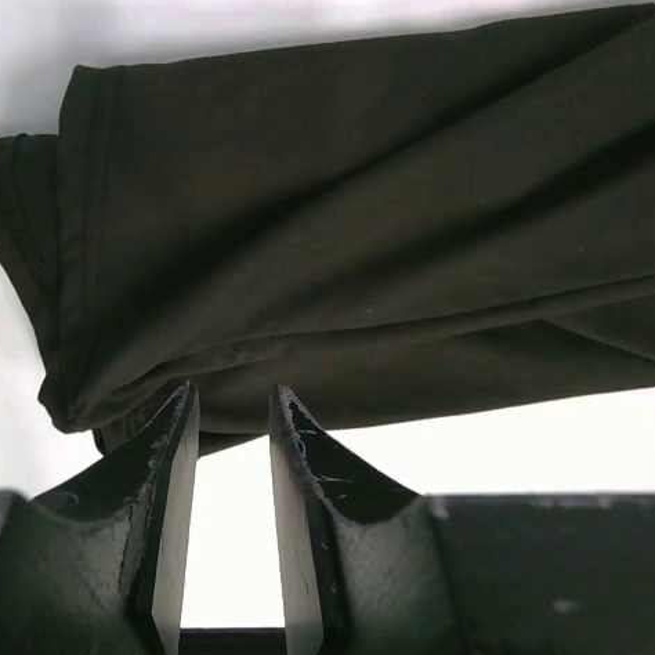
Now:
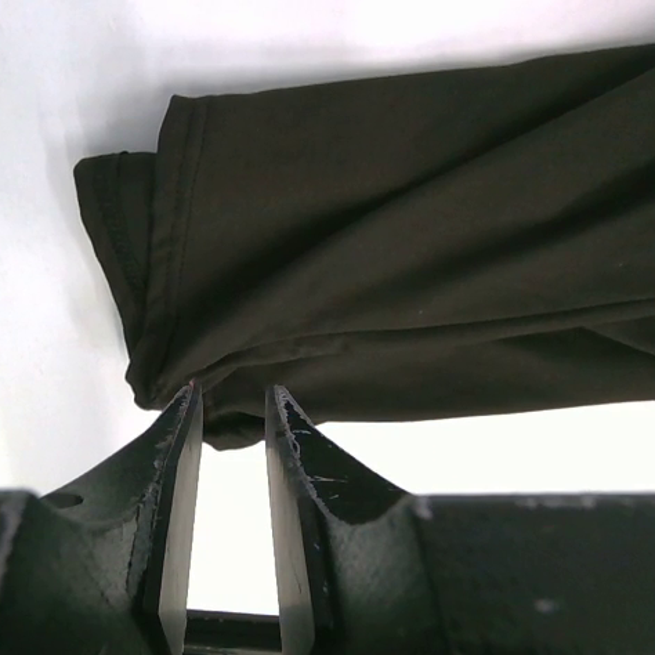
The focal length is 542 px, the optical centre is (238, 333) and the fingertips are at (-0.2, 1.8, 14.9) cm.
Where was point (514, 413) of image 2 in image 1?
[472, 413]
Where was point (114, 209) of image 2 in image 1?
[12, 203]
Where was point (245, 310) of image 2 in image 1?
[174, 314]
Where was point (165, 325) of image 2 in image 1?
[84, 334]
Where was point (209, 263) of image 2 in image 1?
[130, 262]
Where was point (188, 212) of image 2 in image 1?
[101, 204]
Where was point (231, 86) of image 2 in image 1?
[147, 55]
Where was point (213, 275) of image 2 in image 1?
[136, 276]
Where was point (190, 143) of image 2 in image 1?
[97, 122]
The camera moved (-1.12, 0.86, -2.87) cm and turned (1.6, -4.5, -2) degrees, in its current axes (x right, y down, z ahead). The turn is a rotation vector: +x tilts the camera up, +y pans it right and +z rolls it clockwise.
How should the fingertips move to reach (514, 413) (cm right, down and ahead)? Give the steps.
In image 1: (472, 413)
Lens distortion: small
With the camera's turn undone = (472, 413) rotated by (-1.6, 4.5, 2) degrees = (522, 441)
Disparity in y = 441 - 413 = 28 px
Pixels from centre = 441 - 333 = 108 px
Depth = (focal length * move down - pixels from centre * move ahead) / disparity = (542 * 0.86 - 108 * (-2.87)) / 28 = (466.12 - (-309.96)) / 28 = 776.08 / 28 = 27.7 cm
Right of the camera: about 14.3 cm
Down from the camera: about 4.1 cm
From the fingertips = (right, down, depth) - fingertips = (14.3, 4.1, 27.7) - (-0.2, 1.8, 14.9) = (14.5, 2.3, 12.8) cm
Would the fingertips close on that exact spot? no
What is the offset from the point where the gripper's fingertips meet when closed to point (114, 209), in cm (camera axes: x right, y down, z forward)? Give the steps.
In image 1: (12, 203)
Lens distortion: small
With the camera's turn undone = (12, 203) rotated by (-1.6, 4.5, 2) degrees = (66, 216)
Disparity in x = 66 - 114 = -48 px
Pixels from centre = 66 - 238 = -172 px
Depth = (focal length * move right - pixels from centre * move ahead) / disparity = (542 * (-1.12) - (-172) * (-2.87)) / (-48) = (-607.04 - 493.64) / (-48) = -1100.68 / (-48) = 22.9 cm
Right of the camera = (x - centre x) * depth / focal length = (114 - 238) * 22.9 / 542 = -5.2 cm
Down from the camera = (y - centre y) * depth / focal length = (209 - 333) * 22.9 / 542 = -5.2 cm
From the fingertips = (right, down, depth) - fingertips = (-5.2, -5.2, 22.9) - (-0.2, 1.8, 14.9) = (-5.0, -7.0, 8.0) cm
Would the fingertips close on that exact spot? no
